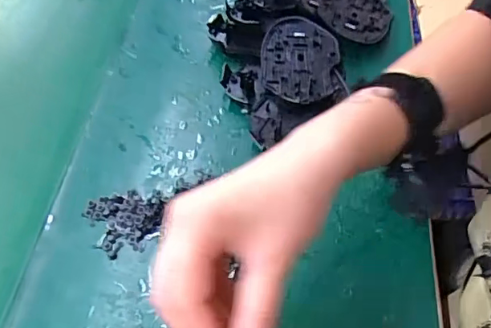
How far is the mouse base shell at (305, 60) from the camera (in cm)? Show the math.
Endpoints: (299, 16), (299, 104)
Physical span ≈ 8.4 cm
Apparent span = 104 - 16 = 88 px
Focal length ≈ 500 px
Depth = focal length * physical span / apparent span = 500 * 8.4 / 88 = 47.7 cm
